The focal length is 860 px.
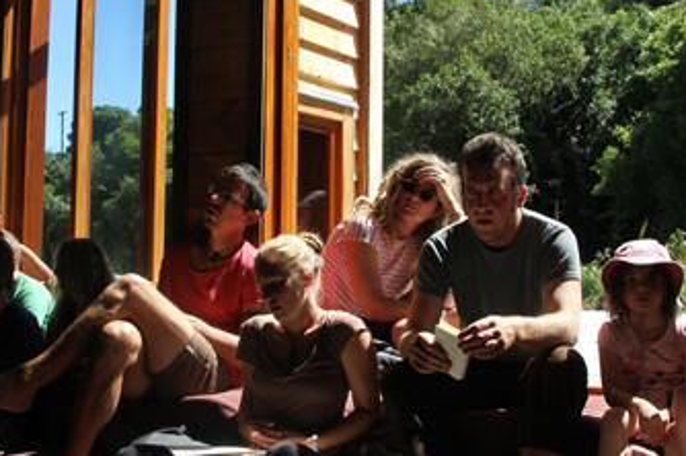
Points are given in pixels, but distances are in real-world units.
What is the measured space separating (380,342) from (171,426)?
2.68 feet

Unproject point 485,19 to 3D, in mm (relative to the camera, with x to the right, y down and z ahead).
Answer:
(5078, -7401, 30300)

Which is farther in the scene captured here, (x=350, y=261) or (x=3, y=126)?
(x=3, y=126)

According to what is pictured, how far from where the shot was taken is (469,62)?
27.5 m

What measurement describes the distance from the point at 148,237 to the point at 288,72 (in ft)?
5.95

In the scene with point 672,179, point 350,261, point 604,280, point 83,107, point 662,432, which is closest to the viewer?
point 662,432

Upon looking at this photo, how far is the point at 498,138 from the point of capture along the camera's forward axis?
279 centimetres

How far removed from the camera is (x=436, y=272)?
287cm

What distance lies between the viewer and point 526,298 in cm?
280

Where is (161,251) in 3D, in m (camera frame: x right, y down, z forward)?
(-1.08, 0.14, 5.28)

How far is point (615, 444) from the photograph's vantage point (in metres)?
2.31

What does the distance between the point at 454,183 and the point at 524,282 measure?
81cm

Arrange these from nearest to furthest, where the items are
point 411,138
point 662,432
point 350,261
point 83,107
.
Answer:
point 662,432 < point 350,261 < point 83,107 < point 411,138

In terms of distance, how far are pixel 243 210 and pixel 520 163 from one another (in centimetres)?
126

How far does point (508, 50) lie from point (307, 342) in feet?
90.0

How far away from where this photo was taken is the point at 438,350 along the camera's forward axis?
2.46 metres

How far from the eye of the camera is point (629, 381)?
2.59m

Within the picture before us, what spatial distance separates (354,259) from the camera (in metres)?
3.41

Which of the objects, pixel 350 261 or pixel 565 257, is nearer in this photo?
pixel 565 257

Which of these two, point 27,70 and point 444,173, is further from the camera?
point 27,70

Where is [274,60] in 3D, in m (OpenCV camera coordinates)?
(-0.30, -0.75, 3.88)

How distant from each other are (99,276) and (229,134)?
958 millimetres

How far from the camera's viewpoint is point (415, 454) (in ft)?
8.38
